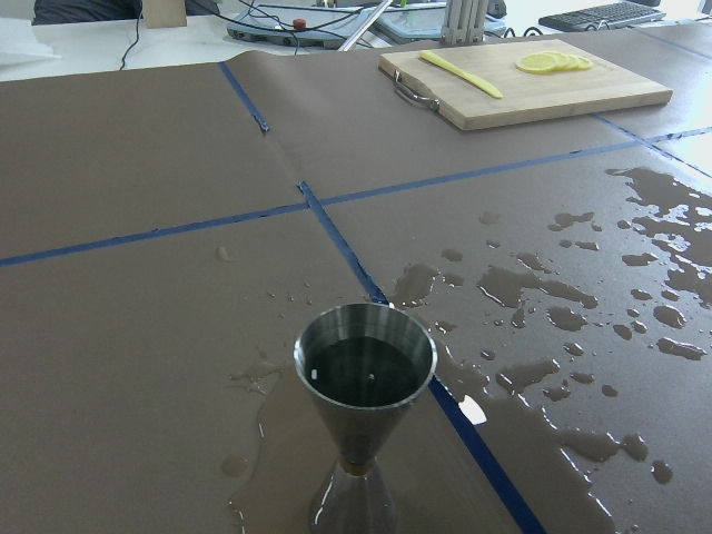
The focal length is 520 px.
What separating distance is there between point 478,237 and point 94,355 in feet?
0.975

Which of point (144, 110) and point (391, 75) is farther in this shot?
point (391, 75)

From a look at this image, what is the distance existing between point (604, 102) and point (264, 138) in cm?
42.3

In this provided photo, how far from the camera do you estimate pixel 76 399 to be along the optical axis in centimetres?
30.1

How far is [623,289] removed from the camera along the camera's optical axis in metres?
0.363

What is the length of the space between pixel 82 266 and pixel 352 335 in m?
0.304

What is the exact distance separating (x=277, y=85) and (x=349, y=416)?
2.320ft

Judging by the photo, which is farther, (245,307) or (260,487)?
(245,307)

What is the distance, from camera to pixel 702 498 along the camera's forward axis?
236 mm

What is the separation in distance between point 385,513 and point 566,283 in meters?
0.218

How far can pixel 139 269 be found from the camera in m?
0.409

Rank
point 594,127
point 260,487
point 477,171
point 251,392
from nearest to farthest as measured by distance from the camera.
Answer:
point 260,487 → point 251,392 → point 477,171 → point 594,127

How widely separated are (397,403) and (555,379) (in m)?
0.155

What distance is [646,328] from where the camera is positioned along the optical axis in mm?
329

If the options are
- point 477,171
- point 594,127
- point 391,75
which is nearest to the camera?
point 477,171

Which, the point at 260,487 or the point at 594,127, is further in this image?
the point at 594,127

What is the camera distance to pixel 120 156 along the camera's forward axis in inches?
23.57

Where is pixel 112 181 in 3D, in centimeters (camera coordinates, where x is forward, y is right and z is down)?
(54.5, -25.7, -9.3)

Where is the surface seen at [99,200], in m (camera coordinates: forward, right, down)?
(0.511, -0.254, -0.068)

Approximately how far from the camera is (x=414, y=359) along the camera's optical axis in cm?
19.9

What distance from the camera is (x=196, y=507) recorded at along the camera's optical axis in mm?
244

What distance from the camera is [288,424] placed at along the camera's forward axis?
28.1 centimetres

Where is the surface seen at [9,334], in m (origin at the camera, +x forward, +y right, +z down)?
(0.352, -0.237, 0.044)
